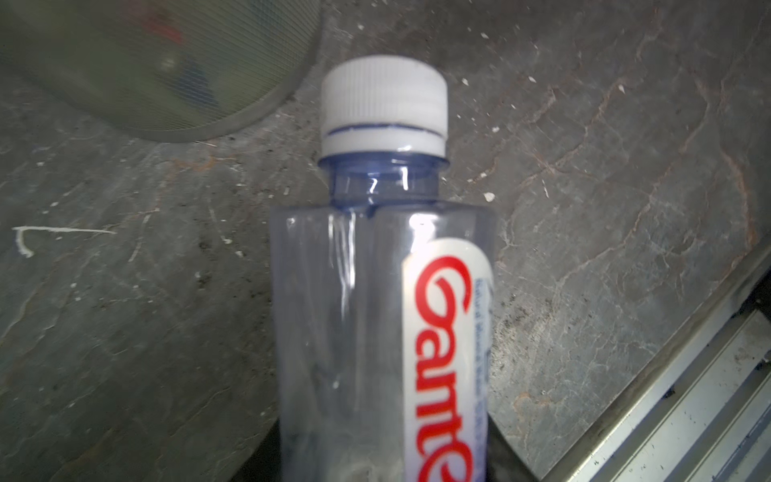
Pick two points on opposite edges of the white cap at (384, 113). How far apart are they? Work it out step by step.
True size ≈ 2.0 cm
Edge pixels: (384, 55), (384, 150)
Apparent size = 150 − 55 = 95 px
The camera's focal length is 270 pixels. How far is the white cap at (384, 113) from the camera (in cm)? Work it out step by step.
Depth = focal length × true size ÷ apparent size = 270 × 2.0 ÷ 95 = 5.7 cm
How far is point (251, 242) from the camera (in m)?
0.195
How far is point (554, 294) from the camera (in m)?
0.194
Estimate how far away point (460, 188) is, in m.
0.210
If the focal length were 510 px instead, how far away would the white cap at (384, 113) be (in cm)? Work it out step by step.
Depth = focal length × true size ÷ apparent size = 510 × 2.0 ÷ 95 = 10.7 cm
